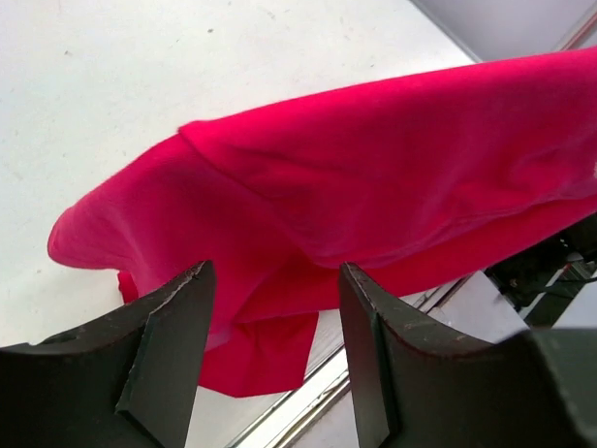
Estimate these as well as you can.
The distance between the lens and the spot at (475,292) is 51.4 centimetres.
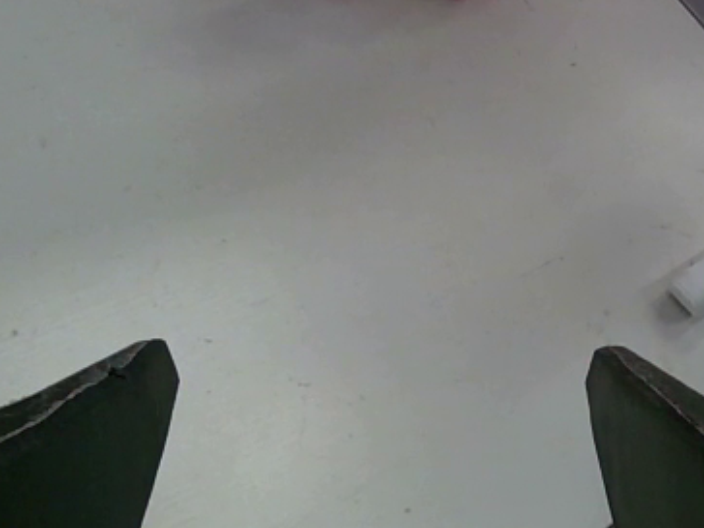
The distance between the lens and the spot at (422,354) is 45.1 centimetres.
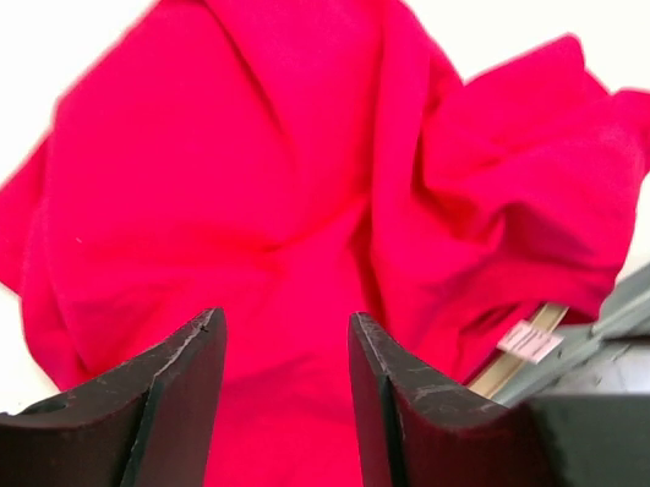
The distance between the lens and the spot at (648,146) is 35.7 centimetres.
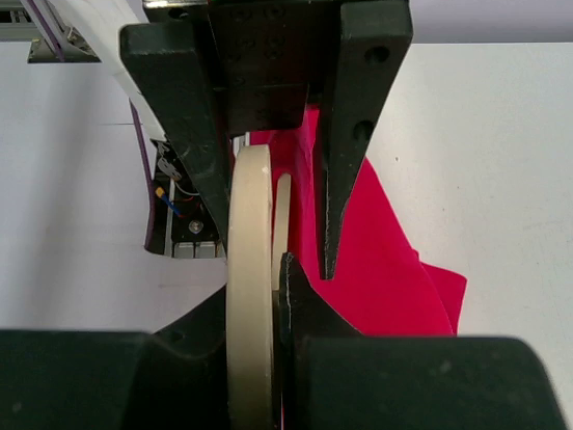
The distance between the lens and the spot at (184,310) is 53.4 centimetres.
